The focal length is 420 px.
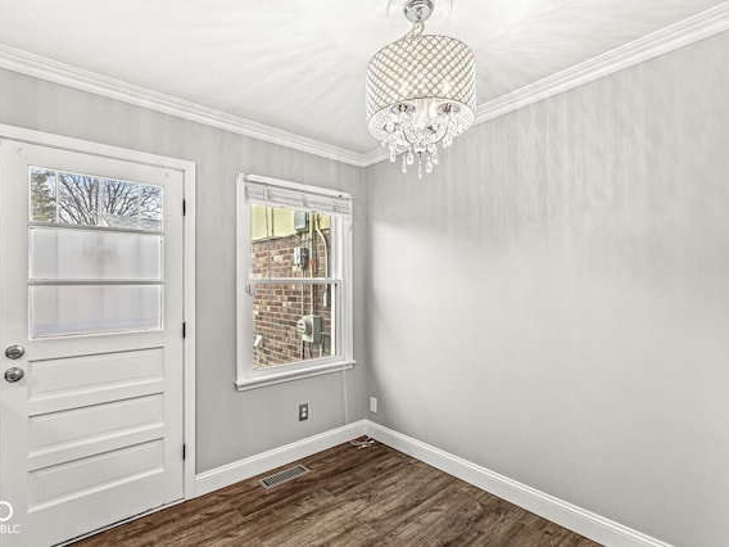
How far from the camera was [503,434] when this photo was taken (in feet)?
8.46

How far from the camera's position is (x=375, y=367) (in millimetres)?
3487

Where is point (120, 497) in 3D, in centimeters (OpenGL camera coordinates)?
(-137, -126, -230)

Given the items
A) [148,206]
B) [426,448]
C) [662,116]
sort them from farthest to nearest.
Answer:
[426,448]
[148,206]
[662,116]

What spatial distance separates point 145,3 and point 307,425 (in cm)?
276

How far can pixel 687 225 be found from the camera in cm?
190

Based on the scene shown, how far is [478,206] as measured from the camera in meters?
2.72

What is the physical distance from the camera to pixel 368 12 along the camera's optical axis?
1.76 meters

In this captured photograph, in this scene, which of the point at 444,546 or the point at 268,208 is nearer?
the point at 444,546

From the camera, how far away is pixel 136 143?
2397mm

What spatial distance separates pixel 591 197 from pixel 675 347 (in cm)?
82

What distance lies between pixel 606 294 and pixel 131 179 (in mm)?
2666

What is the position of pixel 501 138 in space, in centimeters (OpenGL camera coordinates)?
(85, 84, -260)

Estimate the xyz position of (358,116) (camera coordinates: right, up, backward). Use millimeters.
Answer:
(-41, 1049, -2774)

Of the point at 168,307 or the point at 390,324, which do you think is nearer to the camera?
the point at 168,307

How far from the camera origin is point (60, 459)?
2125 millimetres

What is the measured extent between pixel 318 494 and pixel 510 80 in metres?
2.73

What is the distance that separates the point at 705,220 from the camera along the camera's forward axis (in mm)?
1848

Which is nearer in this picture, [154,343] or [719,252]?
[719,252]

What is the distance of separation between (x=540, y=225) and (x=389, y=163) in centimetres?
143

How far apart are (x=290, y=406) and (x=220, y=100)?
2151 millimetres

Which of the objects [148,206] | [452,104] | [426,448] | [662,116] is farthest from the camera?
[426,448]

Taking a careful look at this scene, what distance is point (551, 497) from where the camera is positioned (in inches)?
93.0
